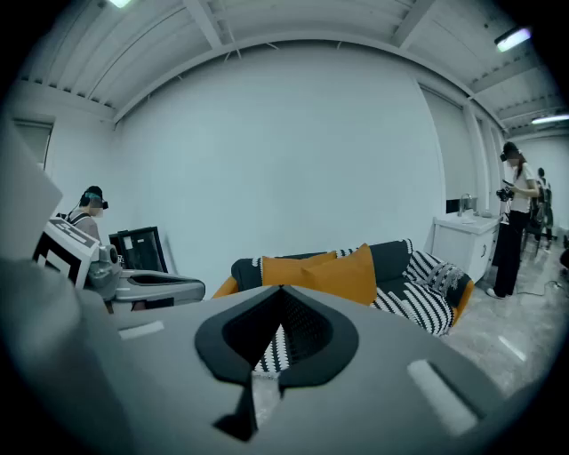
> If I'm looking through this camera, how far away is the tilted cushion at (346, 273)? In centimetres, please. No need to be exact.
Close to 62 cm.
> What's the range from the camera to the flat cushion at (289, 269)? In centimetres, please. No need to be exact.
83 cm or so.
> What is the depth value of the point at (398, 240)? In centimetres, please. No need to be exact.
The point at (398, 240) sits about 97 cm away.
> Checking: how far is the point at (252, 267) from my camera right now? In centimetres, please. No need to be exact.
It's about 102 cm away.
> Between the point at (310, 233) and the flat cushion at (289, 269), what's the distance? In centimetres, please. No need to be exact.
Estimated: 34 cm.
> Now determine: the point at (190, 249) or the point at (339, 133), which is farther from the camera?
The farther one is the point at (190, 249).
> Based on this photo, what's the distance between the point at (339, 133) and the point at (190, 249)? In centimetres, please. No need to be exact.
I get 163 cm.
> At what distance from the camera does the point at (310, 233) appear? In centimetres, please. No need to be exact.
About 102 cm from the camera.
